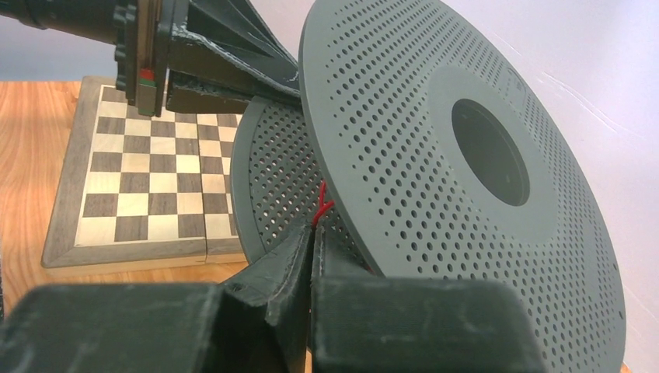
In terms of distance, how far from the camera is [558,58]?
0.524m

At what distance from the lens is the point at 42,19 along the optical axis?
0.147 meters

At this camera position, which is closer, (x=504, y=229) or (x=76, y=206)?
(x=504, y=229)

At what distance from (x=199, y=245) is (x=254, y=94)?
25.0 centimetres

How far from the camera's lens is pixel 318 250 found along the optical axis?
0.103m

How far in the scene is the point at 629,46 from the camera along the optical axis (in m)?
0.457

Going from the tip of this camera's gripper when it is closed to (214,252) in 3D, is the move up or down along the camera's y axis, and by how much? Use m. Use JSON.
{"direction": "down", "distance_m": 0.057}

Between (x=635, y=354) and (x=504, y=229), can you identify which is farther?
(x=635, y=354)

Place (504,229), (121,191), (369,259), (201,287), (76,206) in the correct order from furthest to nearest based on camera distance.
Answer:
(121,191) → (76,206) → (504,229) → (369,259) → (201,287)

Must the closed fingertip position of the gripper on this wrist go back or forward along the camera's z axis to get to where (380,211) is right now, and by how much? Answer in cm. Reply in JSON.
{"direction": "back", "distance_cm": 5.1}

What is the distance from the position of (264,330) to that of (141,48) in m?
0.141

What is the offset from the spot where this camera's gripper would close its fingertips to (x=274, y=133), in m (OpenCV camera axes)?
(-0.019, -0.042, 0.010)

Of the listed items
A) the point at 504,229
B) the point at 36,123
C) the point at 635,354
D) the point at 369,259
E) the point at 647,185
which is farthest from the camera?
the point at 635,354

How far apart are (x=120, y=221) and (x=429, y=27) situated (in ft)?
1.130

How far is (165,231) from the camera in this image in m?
0.359

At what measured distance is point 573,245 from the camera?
0.489ft

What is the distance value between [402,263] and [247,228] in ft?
0.215

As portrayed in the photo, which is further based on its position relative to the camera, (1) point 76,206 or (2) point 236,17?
(1) point 76,206

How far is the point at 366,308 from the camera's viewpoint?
32 mm

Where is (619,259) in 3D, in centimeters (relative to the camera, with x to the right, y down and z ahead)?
(45.1, 11.5, 50.7)

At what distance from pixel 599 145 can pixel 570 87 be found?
100mm

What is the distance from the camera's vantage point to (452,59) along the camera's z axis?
162mm

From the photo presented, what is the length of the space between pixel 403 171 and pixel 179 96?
0.118 metres

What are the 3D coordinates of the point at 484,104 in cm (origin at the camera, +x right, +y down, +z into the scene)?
(7.7, -3.9, 16.2)

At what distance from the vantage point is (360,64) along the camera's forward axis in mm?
122

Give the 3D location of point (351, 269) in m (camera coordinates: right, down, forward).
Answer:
(0.007, 0.022, 0.087)

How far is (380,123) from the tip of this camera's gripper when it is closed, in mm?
58
